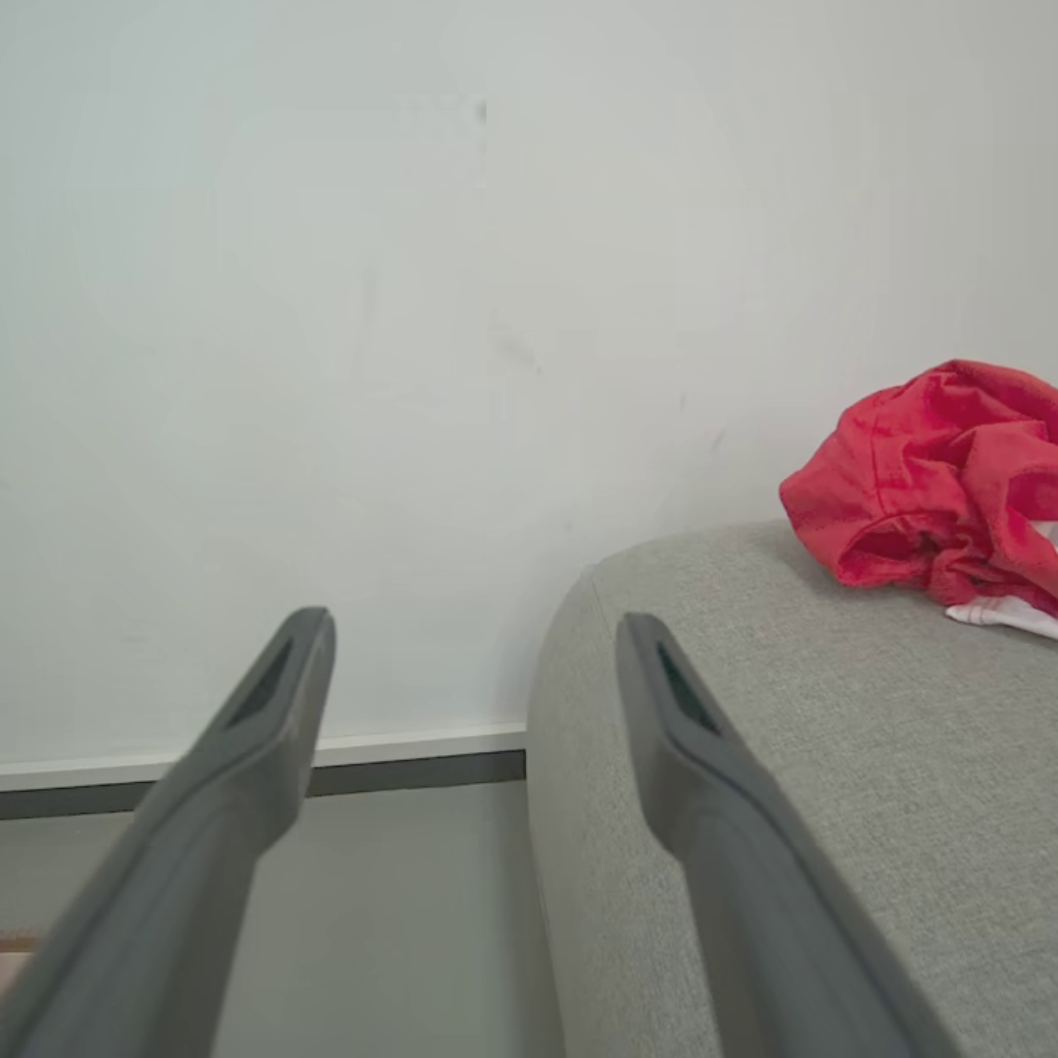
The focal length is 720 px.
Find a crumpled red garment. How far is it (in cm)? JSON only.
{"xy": [957, 485], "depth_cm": 32.9}
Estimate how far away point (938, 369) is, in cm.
38.3
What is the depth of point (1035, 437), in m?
0.314
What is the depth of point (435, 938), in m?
0.597
